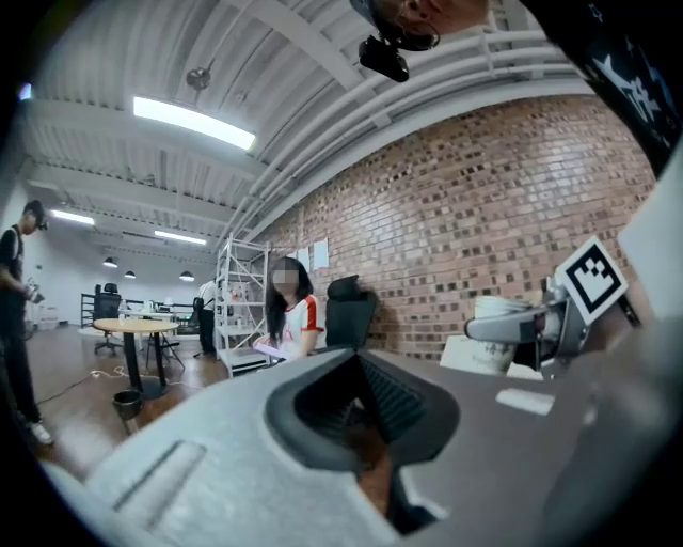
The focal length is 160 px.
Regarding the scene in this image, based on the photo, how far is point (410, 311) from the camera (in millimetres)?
943

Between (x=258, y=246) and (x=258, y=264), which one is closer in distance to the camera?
(x=258, y=246)

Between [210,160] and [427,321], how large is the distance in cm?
262.6

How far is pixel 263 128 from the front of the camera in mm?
1342

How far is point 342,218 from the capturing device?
141.7 centimetres

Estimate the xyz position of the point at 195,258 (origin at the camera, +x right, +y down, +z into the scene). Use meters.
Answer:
(-4.677, -0.368, 3.929)

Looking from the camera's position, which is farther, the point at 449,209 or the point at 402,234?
the point at 402,234

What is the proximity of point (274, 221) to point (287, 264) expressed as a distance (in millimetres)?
1884

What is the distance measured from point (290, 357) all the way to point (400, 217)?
3.578ft

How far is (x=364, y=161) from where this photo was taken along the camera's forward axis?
4.362 feet

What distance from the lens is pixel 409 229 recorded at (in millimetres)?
1010

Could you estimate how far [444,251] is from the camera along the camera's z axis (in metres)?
0.855

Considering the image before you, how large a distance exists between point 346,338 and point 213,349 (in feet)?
9.184

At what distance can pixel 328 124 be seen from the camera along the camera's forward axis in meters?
1.347

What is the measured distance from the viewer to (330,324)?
3.656ft

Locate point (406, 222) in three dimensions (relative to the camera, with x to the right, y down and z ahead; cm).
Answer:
(40.6, -31.9, 102.9)

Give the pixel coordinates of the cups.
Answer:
[488, 356]
